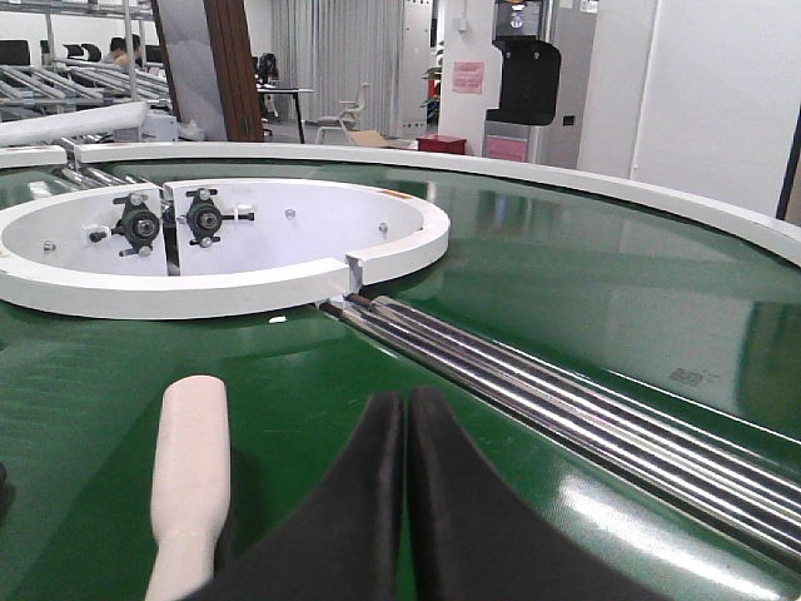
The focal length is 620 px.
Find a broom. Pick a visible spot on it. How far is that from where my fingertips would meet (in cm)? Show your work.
Where the fingertips would meet: at (400, 433), depth: about 12.0 cm
Broom: at (190, 462), depth: about 32.5 cm
Forward = object depth - fingertip depth = 32.5 - 12.0 = 20.5 cm
Right of the fingertips: about -11.0 cm
Down from the fingertips: about 6.6 cm
Distance = sqrt(forward^2 + right^2 + down^2) = sqrt(20.5^2 + (-11.0)^2 + 6.6^2) = 24.2 cm
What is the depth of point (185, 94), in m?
2.237
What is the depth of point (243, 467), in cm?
40.9
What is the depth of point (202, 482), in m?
0.315
